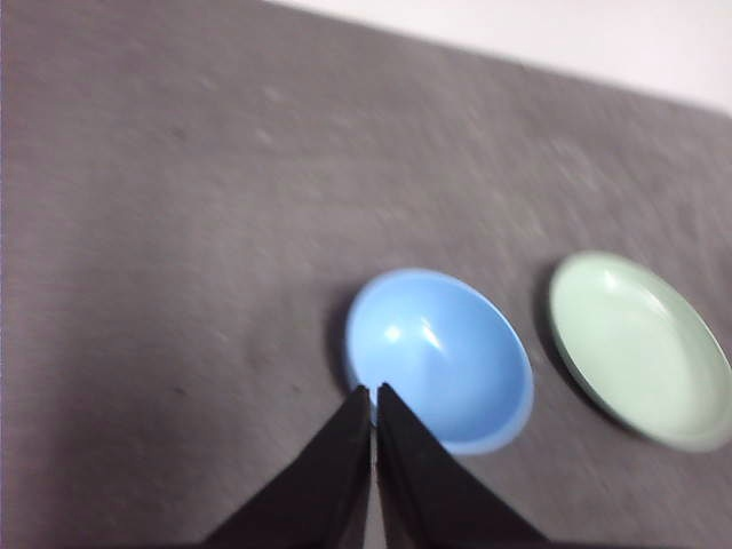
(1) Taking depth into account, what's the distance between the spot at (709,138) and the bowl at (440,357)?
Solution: roughly 79.6 centimeters
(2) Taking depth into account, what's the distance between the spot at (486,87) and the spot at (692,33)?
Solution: roughly 39.6 centimeters
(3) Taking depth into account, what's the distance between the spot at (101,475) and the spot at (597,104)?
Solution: roughly 82.7 centimeters
